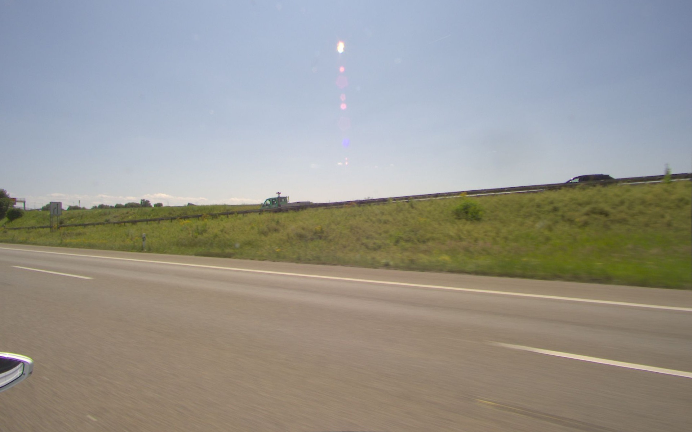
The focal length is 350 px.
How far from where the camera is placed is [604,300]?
7.35 m

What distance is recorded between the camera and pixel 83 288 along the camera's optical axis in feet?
28.1

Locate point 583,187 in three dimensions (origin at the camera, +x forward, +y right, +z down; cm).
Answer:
(2156, 1443, -207)

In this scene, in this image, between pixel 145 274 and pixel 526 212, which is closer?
pixel 145 274

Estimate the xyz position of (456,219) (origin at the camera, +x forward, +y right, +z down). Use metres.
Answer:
(21.23, 6.57, -0.19)

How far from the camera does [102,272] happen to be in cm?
1160

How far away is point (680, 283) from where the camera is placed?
29.3ft

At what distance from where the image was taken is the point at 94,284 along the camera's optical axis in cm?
906

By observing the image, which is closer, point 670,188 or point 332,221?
point 670,188

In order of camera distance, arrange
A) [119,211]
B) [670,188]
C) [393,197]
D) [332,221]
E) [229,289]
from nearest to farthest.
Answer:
[229,289]
[670,188]
[332,221]
[393,197]
[119,211]

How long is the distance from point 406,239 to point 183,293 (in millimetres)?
13705

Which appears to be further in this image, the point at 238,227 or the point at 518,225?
the point at 238,227

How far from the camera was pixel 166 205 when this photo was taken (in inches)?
2456

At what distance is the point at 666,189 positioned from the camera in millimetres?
18682

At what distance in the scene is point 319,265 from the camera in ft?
46.2

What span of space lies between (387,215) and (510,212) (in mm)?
7609

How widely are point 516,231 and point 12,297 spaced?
18742 millimetres

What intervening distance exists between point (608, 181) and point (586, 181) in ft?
3.68

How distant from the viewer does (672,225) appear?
1546 centimetres

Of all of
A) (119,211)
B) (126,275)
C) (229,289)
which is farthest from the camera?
(119,211)

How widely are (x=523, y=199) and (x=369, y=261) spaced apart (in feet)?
40.1

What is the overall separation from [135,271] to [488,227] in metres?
16.2

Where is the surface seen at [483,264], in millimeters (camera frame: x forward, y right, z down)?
(11918, 4622, 1345)
